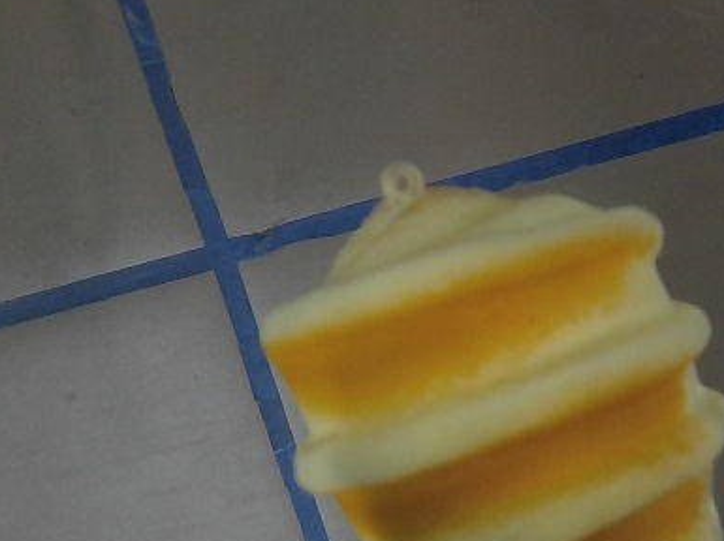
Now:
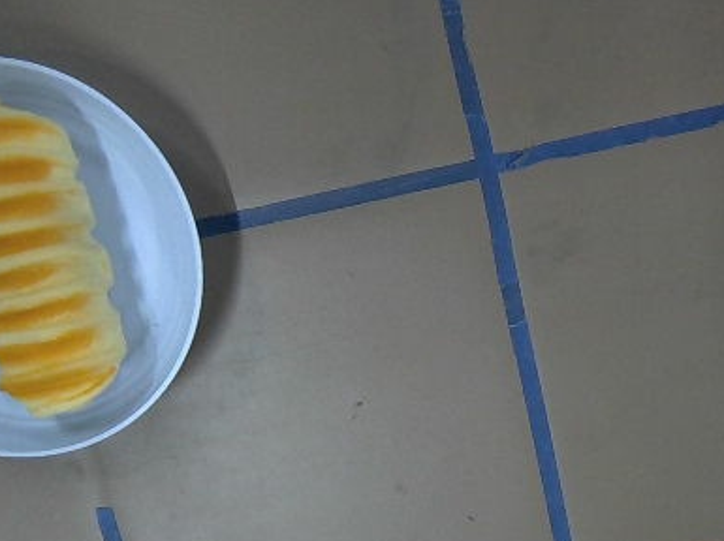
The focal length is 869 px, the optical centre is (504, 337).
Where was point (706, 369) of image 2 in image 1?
hidden
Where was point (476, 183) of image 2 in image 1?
[210, 275]
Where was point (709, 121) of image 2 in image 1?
[503, 181]
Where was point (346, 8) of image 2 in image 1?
[19, 64]
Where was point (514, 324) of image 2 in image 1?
[279, 448]
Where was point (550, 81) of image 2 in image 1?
[289, 142]
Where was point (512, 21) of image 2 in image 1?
[231, 67]
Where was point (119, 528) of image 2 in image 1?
out of view
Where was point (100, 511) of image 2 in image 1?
out of view
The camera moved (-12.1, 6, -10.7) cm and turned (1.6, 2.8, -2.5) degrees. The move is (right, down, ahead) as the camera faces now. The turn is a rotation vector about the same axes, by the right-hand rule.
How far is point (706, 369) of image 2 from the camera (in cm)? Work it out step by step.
Match in image 1: hidden, so can't triangulate
Depth by eye: about 47.6 cm
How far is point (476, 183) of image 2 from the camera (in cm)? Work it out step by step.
Match in image 1: (210, 275)
Lens distortion: small
Without the rotation = (210, 275) rotated by (-1.6, -2.8, 2.5) degrees = (165, 285)
Disparity in x = 165 - 476 = -311 px
Pixels from centre = 165 - 504 = -339 px
Depth = (focal length * move right - pixels from centre * move ahead) / disparity = (869 * (-12.1) - (-339) * (-10.7)) / (-311) = (-10514.9 - 3627.3) / (-311) = -14142.2 / (-311) = 45.5 cm
